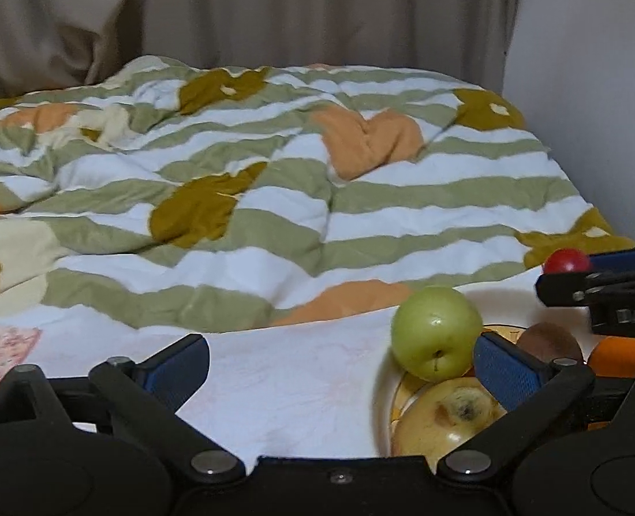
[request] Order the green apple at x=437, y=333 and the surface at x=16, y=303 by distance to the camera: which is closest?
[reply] The green apple at x=437, y=333.
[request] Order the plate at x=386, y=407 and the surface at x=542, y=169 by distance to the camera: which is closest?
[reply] The plate at x=386, y=407.
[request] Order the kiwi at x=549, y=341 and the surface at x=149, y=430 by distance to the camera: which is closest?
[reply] The surface at x=149, y=430.
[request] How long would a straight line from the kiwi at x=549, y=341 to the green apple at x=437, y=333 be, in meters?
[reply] 0.08 meters.
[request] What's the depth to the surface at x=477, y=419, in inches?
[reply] 7 inches.
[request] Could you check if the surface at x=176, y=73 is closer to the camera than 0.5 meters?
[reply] No.
